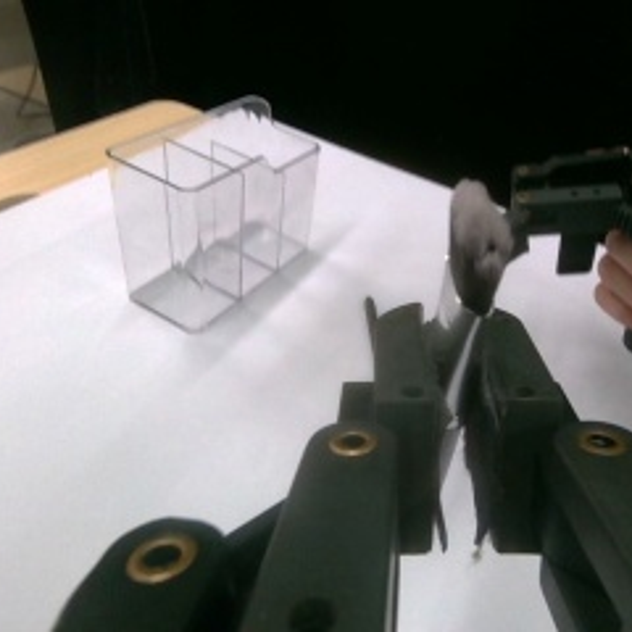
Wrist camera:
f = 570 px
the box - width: 13.2 centimetres
